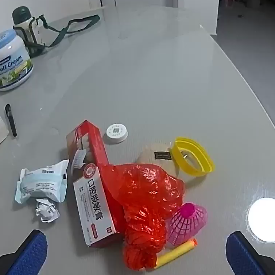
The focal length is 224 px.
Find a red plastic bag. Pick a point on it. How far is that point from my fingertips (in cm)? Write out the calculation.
Where the fingertips would meet: at (136, 228), depth ≈ 13.1 cm
Red plastic bag: at (147, 206), depth ≈ 25.9 cm
Ahead = object depth − fingertip depth = 25.9 − 13.1 = 12.8 cm
Right of the fingertips ≈ 1.2 cm
Down from the fingertips ≈ 0.8 cm
Distance = √(ahead² + right² + down²) = √(12.8² + 1.2² + 0.8²) = 12.9 cm
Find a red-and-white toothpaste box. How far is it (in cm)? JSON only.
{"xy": [91, 181], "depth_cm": 31.9}
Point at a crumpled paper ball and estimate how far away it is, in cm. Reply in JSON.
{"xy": [46, 210], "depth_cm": 32.7}
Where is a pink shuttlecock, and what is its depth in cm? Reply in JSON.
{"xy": [186, 219], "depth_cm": 26.7}
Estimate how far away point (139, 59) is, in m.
0.578
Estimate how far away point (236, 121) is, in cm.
42.3
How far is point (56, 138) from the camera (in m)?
0.439
